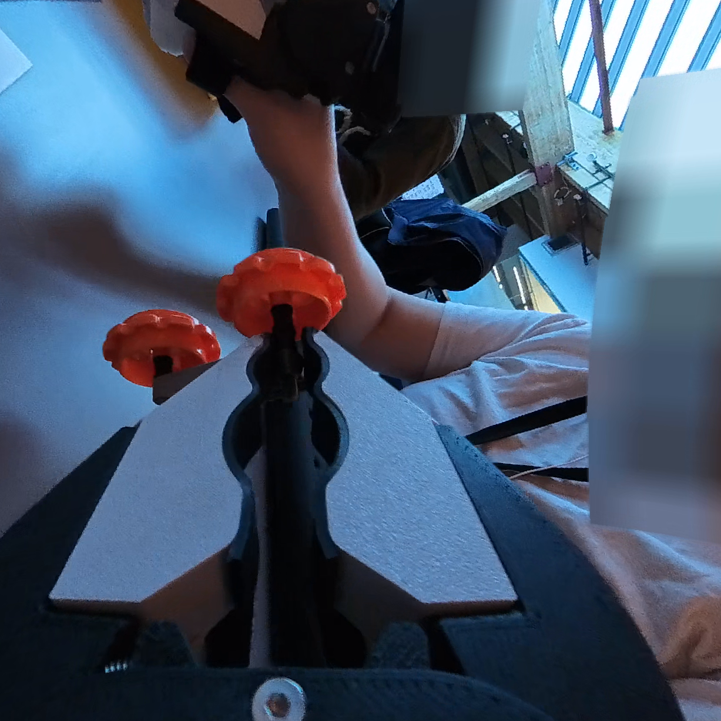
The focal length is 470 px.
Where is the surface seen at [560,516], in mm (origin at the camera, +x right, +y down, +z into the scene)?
(139, 112, 360)

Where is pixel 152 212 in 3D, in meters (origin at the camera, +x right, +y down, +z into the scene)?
(-0.135, -0.095, 0.291)

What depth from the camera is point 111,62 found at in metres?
0.33

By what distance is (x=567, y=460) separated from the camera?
0.40 metres

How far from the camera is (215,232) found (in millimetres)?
379

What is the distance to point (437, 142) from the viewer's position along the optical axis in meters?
1.01

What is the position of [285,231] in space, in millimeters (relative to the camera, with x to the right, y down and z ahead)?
(-63, -103, 376)

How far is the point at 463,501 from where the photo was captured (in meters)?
0.08

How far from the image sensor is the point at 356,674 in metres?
0.05

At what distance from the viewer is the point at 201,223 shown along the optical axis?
0.36 meters

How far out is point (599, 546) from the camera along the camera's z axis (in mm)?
343

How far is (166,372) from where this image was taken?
0.504ft
